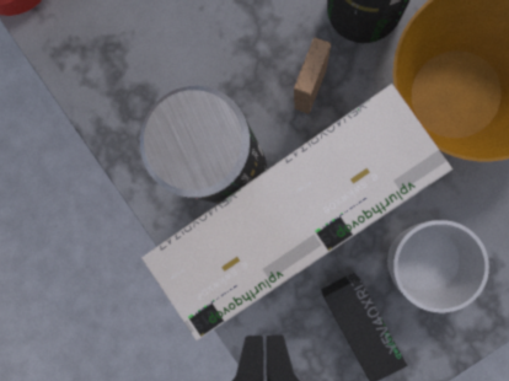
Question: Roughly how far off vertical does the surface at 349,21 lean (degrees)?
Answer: ~0 degrees

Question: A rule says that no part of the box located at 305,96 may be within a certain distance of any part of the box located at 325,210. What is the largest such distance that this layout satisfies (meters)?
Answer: ~0.037 meters

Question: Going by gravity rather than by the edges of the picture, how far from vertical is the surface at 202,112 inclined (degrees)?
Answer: ~90 degrees

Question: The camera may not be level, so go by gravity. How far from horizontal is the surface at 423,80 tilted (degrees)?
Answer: ~1 degree

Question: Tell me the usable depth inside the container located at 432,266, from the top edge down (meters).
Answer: ~0.037 meters

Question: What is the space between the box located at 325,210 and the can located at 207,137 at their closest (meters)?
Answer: ~0.004 meters

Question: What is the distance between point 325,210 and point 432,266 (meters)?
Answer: ~0.151 meters

